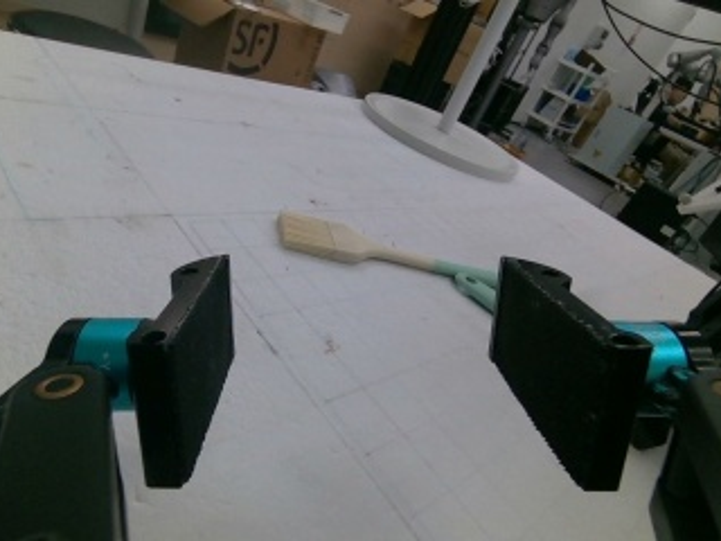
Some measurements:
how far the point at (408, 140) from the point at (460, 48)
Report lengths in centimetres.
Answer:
~136.7 centimetres.
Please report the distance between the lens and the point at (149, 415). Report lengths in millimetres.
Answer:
~66 millimetres.
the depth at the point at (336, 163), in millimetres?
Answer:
~400 millimetres.
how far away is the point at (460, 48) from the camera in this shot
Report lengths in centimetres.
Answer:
~171.5 centimetres.
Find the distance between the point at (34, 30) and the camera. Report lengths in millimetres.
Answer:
~985 millimetres.
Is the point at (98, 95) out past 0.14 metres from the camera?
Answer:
Yes.
